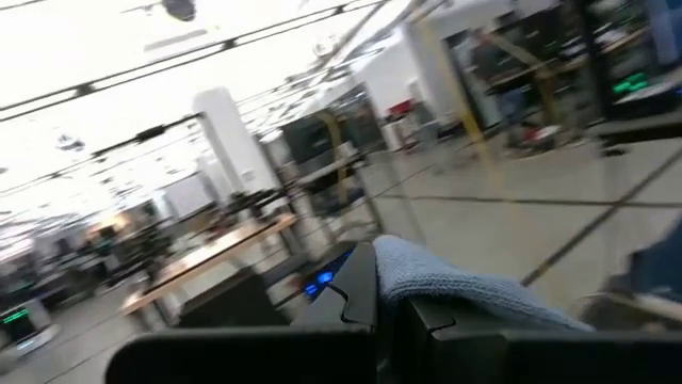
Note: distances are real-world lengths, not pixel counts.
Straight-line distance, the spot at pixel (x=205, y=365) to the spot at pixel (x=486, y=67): 513 centimetres.
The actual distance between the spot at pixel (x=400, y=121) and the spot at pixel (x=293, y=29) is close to 192 centimetres.
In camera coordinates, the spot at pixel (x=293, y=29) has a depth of 453 centimetres.
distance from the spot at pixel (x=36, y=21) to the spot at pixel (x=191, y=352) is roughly 478 centimetres
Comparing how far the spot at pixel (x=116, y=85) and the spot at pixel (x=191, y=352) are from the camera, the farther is the spot at pixel (x=116, y=85).
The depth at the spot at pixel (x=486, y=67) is 450 centimetres.
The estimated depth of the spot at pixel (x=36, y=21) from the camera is 335 centimetres.
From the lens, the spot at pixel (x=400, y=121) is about 504 centimetres away.
